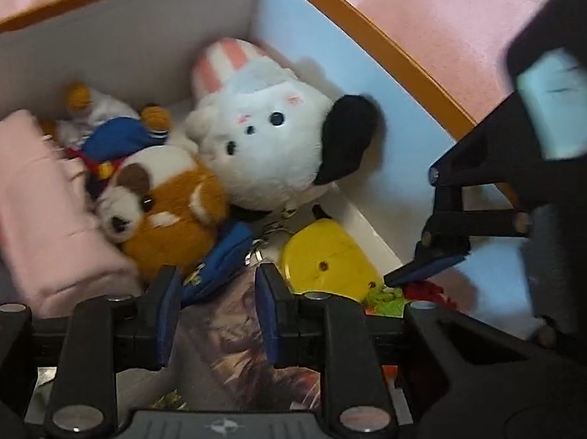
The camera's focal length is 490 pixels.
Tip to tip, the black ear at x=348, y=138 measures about 5 cm.
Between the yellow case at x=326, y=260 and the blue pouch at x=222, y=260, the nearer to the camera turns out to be the blue pouch.
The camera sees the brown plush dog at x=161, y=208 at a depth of 21 cm.
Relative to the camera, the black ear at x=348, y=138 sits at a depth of 24 cm.
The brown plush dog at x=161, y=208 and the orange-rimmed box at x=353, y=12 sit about 13 cm from each other.
